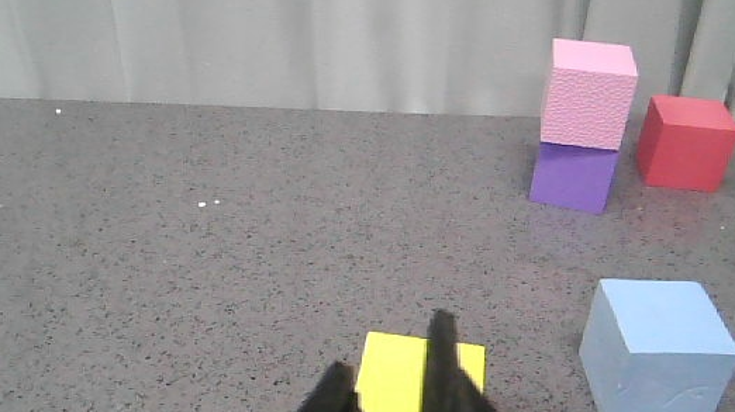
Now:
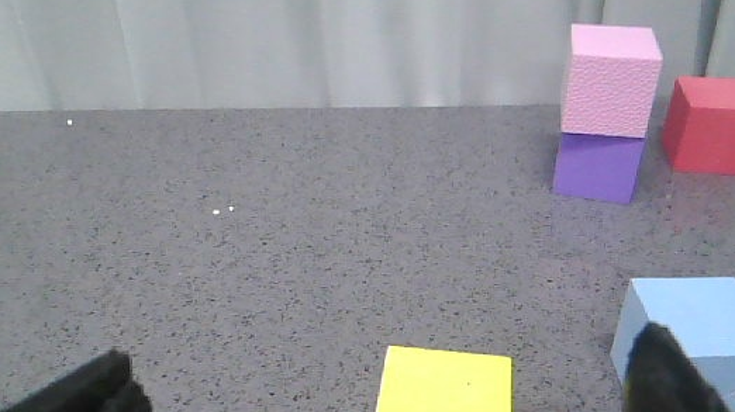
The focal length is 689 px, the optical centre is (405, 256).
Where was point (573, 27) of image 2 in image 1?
[555, 41]
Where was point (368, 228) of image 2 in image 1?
[351, 225]
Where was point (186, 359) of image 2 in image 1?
[170, 342]
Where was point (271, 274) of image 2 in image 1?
[254, 266]
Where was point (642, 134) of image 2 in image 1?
[617, 147]
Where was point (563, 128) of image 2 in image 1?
[542, 138]
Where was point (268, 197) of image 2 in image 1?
[254, 192]
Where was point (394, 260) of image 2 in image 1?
[376, 257]
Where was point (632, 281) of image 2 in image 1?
[601, 282]
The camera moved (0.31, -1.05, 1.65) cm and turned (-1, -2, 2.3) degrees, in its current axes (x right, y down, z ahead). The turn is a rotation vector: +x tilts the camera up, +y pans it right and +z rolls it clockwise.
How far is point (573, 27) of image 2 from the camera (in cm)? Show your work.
In image 1: (555, 41)
Lens distortion: small
Without the rotation = (555, 41) rotated by (1, 2, -2.3) degrees = (572, 20)
Shift in y = 20 - 27 = -7 px, too small to triangulate
Estimated depth ≈ 52.2 cm
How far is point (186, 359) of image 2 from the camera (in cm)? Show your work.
In image 1: (170, 342)
Lens distortion: small
Without the rotation = (170, 342) rotated by (1, 2, -2.3) degrees = (200, 338)
Shift in y = 338 - 359 = -21 px
Pixels from centre = 338 - 256 = 82 px
Depth = (focal length · move down - pixels from centre · move ahead) / shift = (689 · (-1.05) - 82 · 1.65) / (-21) = (-723.45 - 135.3) / (-21) = -858.75 / (-21) = 40.9 cm
